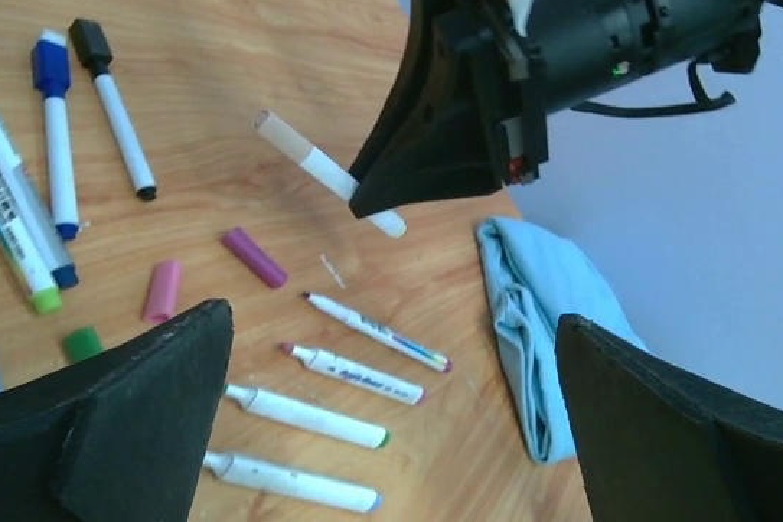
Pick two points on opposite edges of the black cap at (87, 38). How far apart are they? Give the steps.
True size ≈ 2.9 cm
Edge pixels: (80, 19), (101, 72)
Apparent size = √((101 − 80)² + (72 − 19)²) = 57 px
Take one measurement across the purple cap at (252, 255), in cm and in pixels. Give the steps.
True size ≈ 4.0 cm
Edge pixels: (229, 232), (281, 284)
Apparent size = √((281 − 229)² + (284 − 232)²) = 74 px
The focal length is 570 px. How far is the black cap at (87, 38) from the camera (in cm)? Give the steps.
Distance from the camera = focal length × true size / apparent size = 570 × 2.9 / 57 = 29.0 cm
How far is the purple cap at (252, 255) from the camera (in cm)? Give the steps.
Distance from the camera = focal length × true size / apparent size = 570 × 4.0 / 74 = 30.8 cm
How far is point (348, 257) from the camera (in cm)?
38.8
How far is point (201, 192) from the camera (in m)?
0.314
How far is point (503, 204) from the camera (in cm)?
66.2
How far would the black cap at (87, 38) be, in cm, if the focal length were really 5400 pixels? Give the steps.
Distance from the camera = focal length × true size / apparent size = 5400 × 2.9 / 57 = 274.7 cm
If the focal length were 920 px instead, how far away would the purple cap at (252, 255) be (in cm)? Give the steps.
Distance from the camera = focal length × true size / apparent size = 920 × 4.0 / 74 = 49.7 cm
